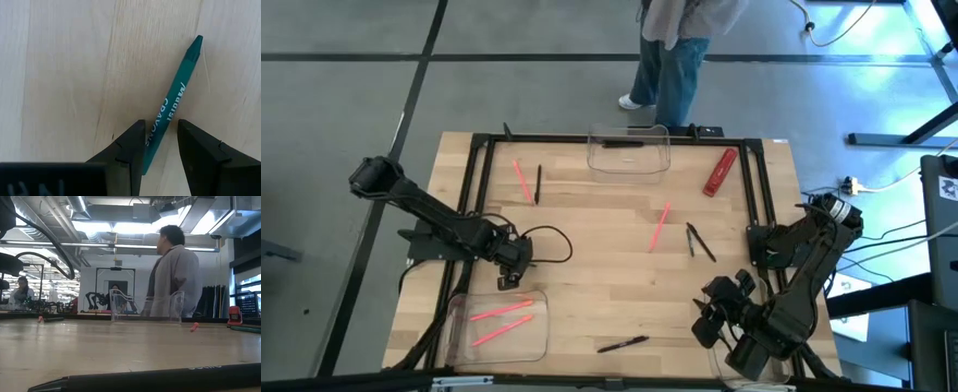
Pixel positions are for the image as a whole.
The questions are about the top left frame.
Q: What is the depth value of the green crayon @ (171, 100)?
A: The depth is 10.2 cm.
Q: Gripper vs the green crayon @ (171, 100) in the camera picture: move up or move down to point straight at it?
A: Looks like up.
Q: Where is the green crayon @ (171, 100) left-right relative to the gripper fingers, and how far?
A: I'd say 0.5 cm to the right.
